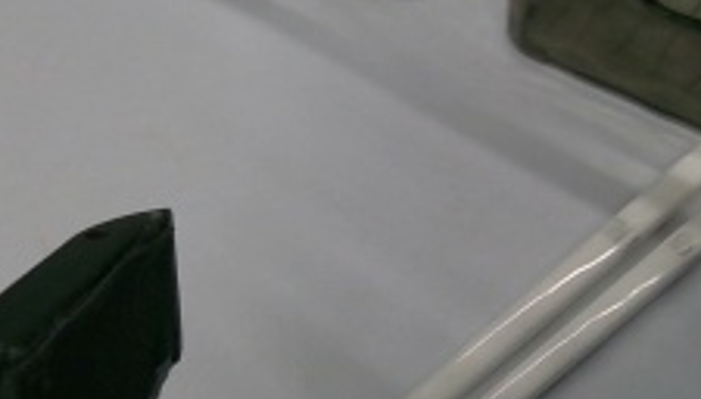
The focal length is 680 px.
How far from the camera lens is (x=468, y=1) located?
0.629 ft

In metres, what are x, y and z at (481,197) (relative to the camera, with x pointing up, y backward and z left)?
(0.000, -0.158, -0.031)

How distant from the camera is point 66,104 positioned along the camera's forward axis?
198mm

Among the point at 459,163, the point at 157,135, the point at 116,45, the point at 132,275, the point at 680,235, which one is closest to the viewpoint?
the point at 132,275

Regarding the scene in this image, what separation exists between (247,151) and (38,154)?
59mm

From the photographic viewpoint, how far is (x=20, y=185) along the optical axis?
0.606ft

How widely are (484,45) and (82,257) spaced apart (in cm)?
13.4

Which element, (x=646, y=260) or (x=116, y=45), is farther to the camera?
(x=116, y=45)

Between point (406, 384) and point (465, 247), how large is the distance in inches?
1.32

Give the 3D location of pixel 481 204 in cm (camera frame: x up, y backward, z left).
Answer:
(-0.1, -15.7, -3.1)

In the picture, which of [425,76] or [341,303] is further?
[425,76]

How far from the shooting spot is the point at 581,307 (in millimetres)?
140

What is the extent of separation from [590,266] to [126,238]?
10.1 centimetres

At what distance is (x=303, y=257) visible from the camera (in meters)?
0.16

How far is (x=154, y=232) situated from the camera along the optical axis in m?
0.08

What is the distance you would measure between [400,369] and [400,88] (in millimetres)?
75

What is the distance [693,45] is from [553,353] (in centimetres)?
7.1

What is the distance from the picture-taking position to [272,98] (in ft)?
0.61

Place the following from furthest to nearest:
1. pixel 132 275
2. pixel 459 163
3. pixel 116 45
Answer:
pixel 116 45 → pixel 459 163 → pixel 132 275

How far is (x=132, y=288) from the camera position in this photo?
7.8 cm

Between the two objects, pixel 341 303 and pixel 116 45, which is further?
pixel 116 45

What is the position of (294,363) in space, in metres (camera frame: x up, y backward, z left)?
(-0.035, -0.145, 0.012)

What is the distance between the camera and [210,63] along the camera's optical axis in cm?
19.6
